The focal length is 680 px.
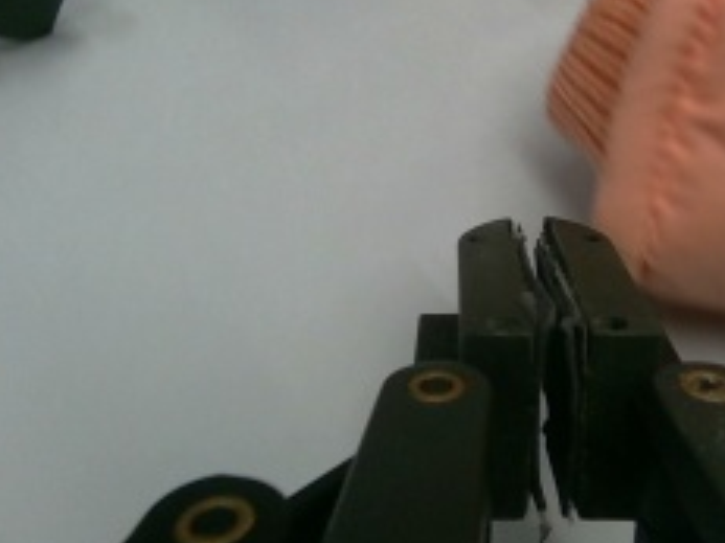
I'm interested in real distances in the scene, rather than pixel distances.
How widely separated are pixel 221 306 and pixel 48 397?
0.04 meters

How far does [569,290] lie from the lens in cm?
8.2

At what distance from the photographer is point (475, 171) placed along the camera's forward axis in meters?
0.15

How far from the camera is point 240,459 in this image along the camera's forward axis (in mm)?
132

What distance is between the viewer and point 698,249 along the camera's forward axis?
10.7 centimetres

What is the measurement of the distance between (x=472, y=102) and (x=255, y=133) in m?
0.05

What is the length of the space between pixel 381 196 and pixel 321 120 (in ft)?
0.09

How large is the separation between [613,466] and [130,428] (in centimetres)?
9.7

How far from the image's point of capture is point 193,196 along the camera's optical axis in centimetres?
16.3

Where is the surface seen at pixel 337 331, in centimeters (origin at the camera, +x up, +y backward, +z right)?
(-1.2, -14.0, -0.4)

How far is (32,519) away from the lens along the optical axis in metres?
0.14

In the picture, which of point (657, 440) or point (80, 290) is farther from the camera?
point (80, 290)

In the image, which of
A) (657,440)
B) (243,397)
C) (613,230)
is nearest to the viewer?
(657,440)

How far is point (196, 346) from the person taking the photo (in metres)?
0.14

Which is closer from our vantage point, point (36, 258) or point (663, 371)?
point (663, 371)

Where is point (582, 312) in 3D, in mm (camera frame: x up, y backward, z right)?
(-5, -75, 25)

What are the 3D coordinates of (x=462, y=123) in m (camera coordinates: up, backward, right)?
(0.035, -0.158, 0.024)

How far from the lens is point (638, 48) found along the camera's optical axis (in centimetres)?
11.0

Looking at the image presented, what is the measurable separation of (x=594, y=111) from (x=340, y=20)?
85 millimetres

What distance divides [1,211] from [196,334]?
0.06 meters

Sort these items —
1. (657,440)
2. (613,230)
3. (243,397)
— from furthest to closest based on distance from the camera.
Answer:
(243,397) > (613,230) > (657,440)

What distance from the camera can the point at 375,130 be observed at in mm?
162

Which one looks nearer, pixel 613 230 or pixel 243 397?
pixel 613 230
